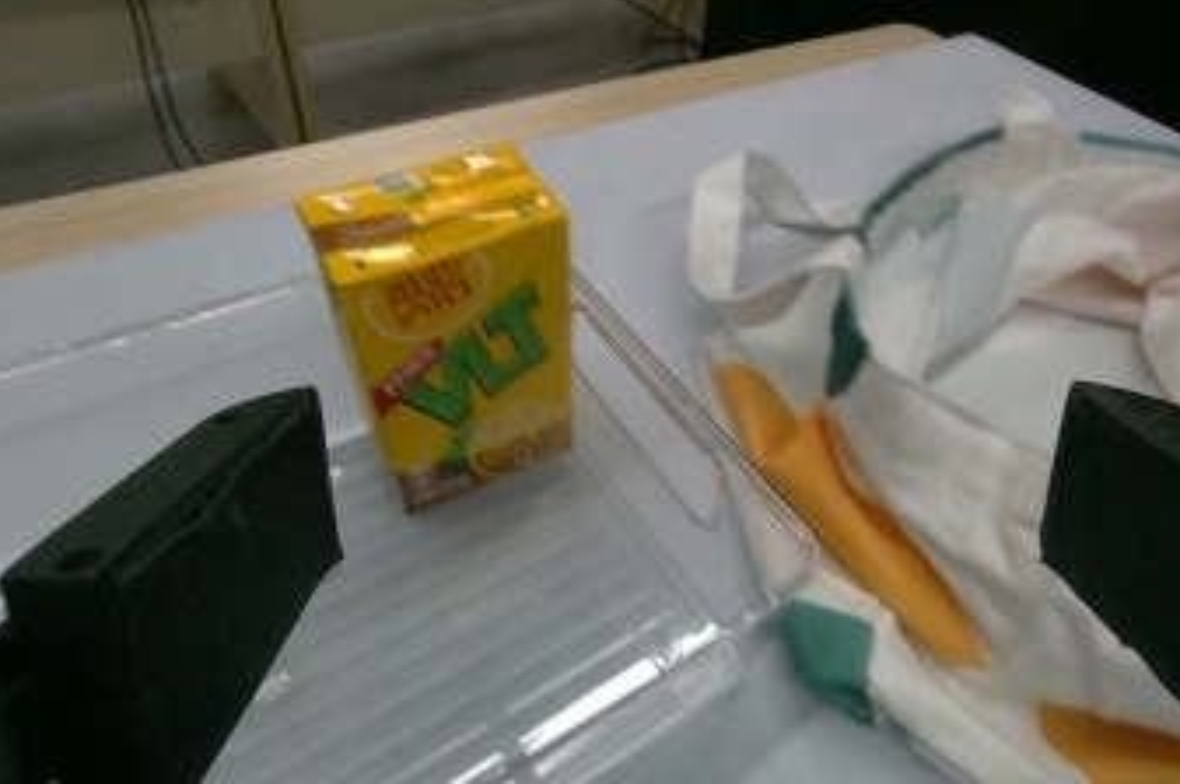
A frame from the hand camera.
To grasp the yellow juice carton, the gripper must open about 64 mm.
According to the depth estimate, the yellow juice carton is 217 mm from the camera.
